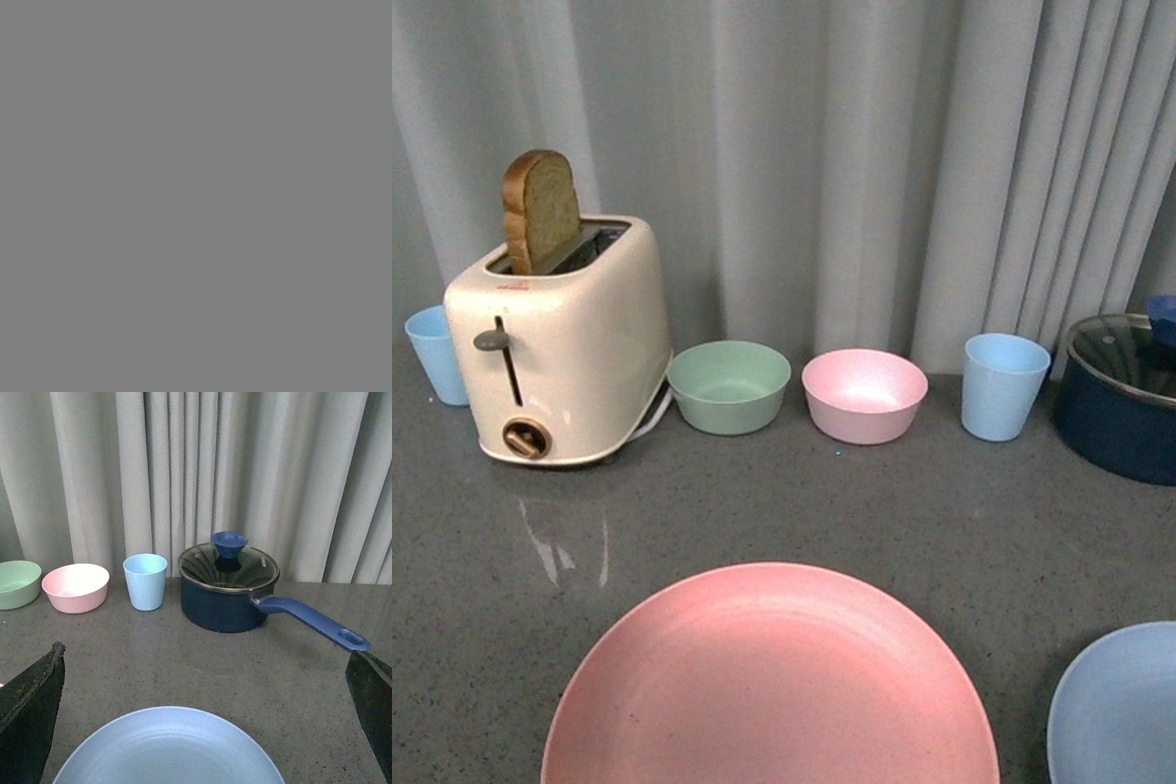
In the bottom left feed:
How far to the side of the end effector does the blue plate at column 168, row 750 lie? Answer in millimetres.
Probably 16 mm to the left.
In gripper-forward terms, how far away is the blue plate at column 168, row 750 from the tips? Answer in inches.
5.8 in ahead.
